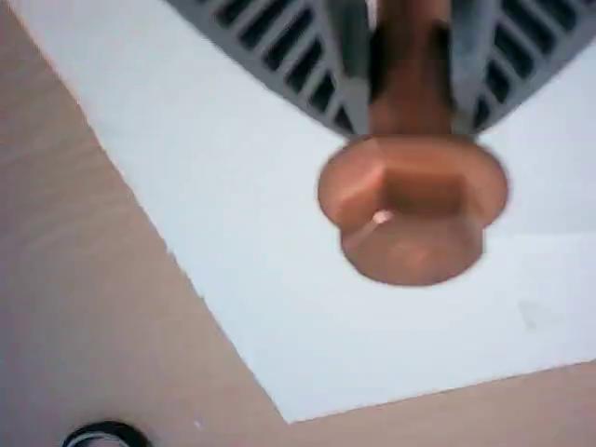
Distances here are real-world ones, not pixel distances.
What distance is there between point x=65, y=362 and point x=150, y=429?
5.7 cm.

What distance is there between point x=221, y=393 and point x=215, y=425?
1.6 cm.

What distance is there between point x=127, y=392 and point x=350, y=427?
13.3 cm.

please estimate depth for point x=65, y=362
22.6 cm.

